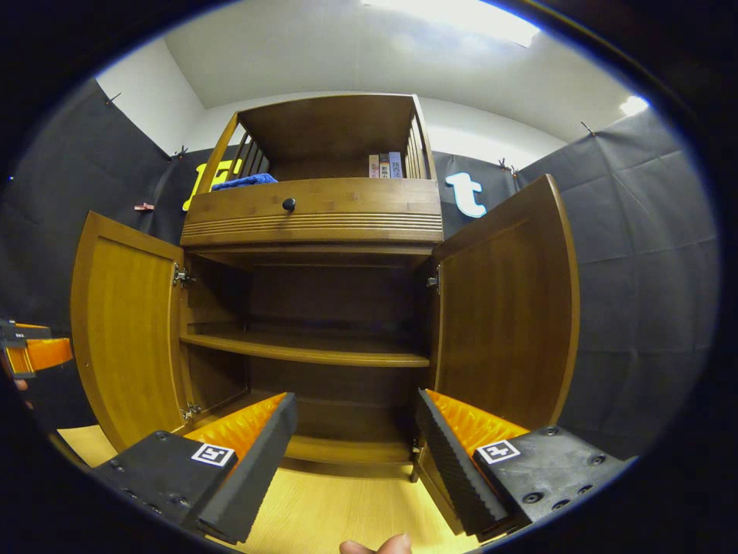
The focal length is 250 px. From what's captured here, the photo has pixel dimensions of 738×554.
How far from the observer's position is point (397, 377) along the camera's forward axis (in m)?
0.79

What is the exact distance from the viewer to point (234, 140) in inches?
40.10

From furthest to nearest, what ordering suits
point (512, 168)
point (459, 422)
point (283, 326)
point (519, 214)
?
point (512, 168) → point (283, 326) → point (519, 214) → point (459, 422)

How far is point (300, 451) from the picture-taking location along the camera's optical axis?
0.45 metres

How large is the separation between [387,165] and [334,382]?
33.77 inches

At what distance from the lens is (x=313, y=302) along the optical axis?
820 millimetres

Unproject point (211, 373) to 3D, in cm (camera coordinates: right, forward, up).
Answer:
(-44.3, 54.4, -31.1)

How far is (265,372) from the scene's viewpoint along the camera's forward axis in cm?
77.6

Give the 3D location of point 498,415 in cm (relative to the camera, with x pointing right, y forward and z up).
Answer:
(14.4, 20.0, -16.7)

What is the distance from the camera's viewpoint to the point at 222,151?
1.718ft

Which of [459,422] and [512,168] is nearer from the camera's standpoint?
[459,422]

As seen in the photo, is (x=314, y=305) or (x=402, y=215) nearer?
(x=402, y=215)

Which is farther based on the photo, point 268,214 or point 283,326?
point 283,326

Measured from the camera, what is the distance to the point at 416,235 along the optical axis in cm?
43.3

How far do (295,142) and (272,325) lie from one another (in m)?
0.78

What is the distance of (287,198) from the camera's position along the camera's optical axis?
432mm

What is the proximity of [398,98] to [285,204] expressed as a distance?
1.768ft

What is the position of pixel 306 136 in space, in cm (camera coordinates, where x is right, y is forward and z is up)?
(-22.1, 75.0, 59.1)

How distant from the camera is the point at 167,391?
0.36 meters

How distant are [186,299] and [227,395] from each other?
1.313 feet

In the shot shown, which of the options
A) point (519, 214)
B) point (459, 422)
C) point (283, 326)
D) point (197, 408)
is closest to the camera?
point (459, 422)

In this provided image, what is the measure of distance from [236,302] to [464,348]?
2.255 ft

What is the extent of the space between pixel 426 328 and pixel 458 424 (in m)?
0.42
